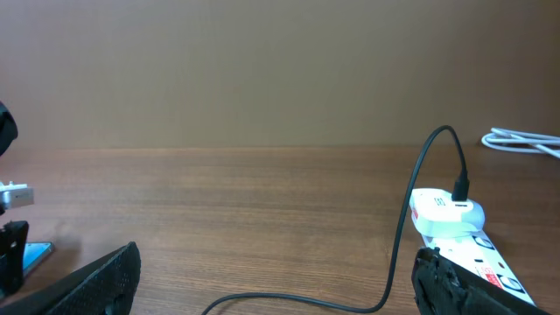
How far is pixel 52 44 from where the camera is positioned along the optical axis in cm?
61.3

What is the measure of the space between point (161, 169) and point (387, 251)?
45.2cm

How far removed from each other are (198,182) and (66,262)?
223 mm

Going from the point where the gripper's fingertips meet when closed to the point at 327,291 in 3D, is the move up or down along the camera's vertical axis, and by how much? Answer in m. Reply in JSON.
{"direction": "down", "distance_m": 0.105}

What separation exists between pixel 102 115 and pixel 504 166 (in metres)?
0.844

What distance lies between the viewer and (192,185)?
516mm

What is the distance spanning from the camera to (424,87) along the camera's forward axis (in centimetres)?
54.2

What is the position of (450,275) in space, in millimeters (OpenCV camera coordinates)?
(46, 32, 75)

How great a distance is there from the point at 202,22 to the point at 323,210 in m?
0.422

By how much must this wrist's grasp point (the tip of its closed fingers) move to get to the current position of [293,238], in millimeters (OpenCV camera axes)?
(21, 71, 274)

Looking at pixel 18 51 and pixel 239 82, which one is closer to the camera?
pixel 239 82

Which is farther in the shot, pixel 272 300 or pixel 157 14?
pixel 157 14

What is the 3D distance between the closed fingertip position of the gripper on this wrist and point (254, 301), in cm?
22.6

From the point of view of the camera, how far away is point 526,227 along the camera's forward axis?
0.354 meters

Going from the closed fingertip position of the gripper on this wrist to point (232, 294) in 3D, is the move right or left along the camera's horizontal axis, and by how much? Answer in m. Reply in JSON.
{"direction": "left", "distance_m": 0.047}

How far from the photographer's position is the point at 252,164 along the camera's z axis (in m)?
0.571

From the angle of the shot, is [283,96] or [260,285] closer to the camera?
[260,285]

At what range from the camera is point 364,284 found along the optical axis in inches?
11.71

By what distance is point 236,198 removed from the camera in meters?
0.465

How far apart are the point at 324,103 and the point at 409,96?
0.547 feet

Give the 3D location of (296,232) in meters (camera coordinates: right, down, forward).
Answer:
(0.025, 0.101, 0.379)

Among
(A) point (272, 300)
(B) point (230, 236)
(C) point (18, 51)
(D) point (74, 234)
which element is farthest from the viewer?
(C) point (18, 51)

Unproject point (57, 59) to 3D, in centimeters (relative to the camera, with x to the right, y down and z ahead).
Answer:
(-49.2, -21.8, 62.8)

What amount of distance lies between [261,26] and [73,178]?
486 mm

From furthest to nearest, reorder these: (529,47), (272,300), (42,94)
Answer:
1. (42,94)
2. (529,47)
3. (272,300)

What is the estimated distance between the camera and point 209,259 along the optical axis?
34.6cm

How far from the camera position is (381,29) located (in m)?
0.509
